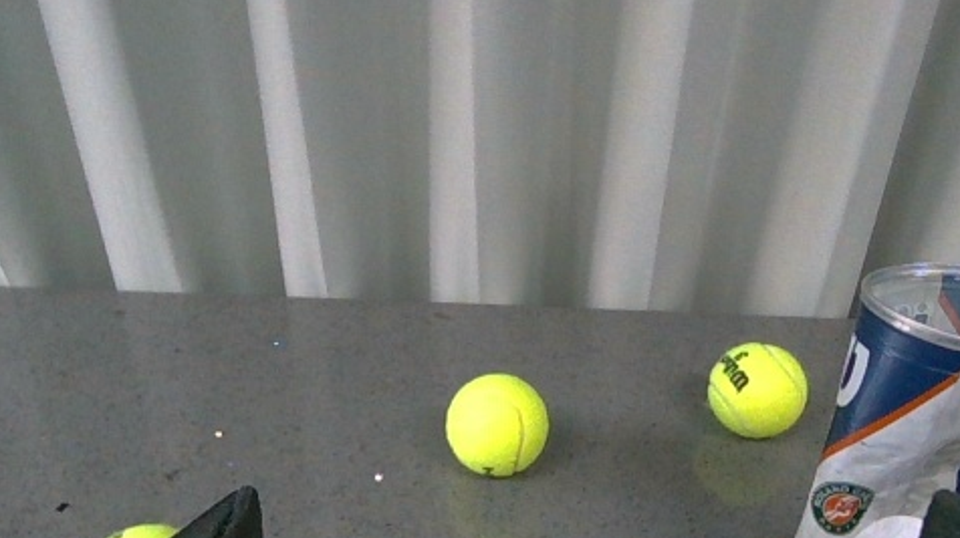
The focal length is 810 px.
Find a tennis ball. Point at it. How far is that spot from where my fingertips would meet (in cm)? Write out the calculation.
Where the fingertips would meet: pixel (581, 524), depth ≈ 10.2 cm
Tennis ball: pixel (497, 422), depth ≈ 50.6 cm
Ahead = object depth - fingertip depth = 50.6 - 10.2 = 40.4 cm
Right of the fingertips ≈ -1.8 cm
Down from the fingertips ≈ 2.1 cm
Total distance = sqrt(ahead^2 + right^2 + down^2) = sqrt(40.4^2 + (-1.8)^2 + 2.1^2) = 40.5 cm
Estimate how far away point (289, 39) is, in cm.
61.1
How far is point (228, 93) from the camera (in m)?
0.673
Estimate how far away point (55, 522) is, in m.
0.481
